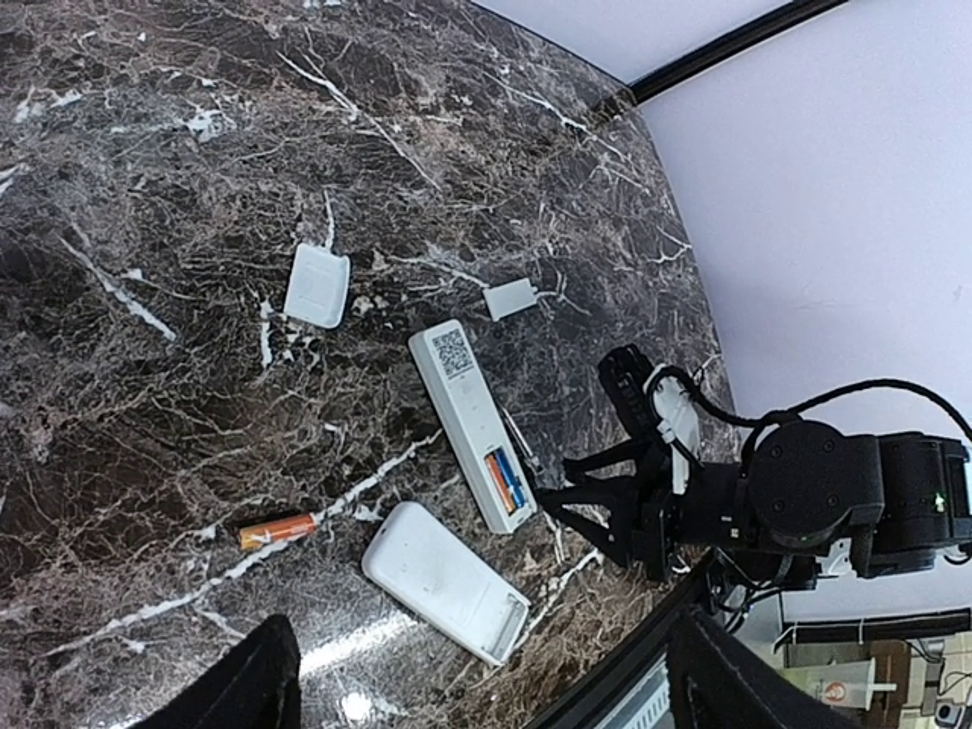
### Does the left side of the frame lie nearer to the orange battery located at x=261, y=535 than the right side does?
yes

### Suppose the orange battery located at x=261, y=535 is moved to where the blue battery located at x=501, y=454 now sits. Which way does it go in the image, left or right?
right

